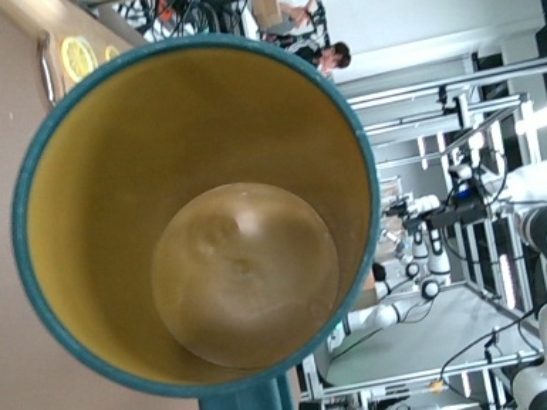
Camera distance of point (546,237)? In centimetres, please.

99.7 cm

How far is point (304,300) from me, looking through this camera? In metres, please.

0.183 m

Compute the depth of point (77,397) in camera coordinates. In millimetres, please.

580 mm

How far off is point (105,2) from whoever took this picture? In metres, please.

0.817 m

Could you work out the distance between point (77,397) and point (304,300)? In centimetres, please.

48.4 cm

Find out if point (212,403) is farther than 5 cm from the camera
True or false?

True

